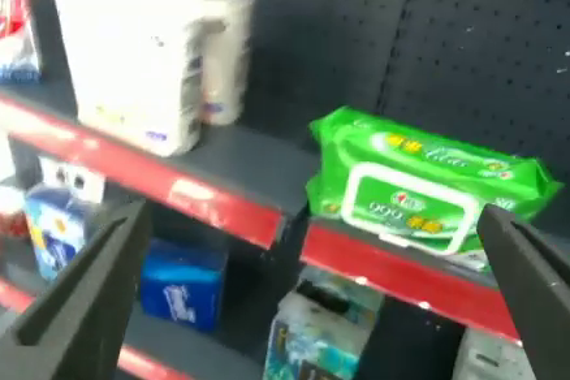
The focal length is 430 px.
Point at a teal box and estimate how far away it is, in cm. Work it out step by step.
Position in the image: (316, 340)
Edges: (269, 337), (355, 369)
Size in the image = sqrt((355 - 269)^2 + (369 - 337)^2) = 92 px
True size: about 13.0 cm
Depth = focal length * true size / size in the image = 430 * 13.0 / 92 = 60.8 cm
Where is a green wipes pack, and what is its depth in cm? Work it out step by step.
Position in the image: (406, 182)
Edges: (411, 246), (441, 136)
Size in the image = sqrt((441 - 411)^2 + (246 - 136)^2) = 114 px
True size: about 10.8 cm
Depth = focal length * true size / size in the image = 430 * 10.8 / 114 = 40.7 cm
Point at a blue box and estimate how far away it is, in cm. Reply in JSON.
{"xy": [184, 272], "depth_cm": 72.6}
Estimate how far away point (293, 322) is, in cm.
59.5
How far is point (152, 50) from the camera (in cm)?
42.8
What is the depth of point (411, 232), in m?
0.40
